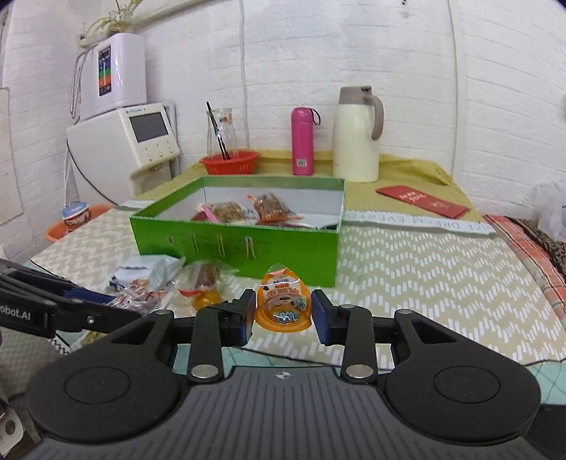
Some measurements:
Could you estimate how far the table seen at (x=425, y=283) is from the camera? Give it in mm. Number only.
271
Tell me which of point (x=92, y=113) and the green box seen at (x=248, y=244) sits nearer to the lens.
green box seen at (x=248, y=244)
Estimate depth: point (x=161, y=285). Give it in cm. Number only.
27.6
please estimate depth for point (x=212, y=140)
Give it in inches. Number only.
28.0
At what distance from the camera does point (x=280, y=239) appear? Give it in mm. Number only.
266
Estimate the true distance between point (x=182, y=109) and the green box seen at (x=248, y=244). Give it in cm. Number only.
79.3
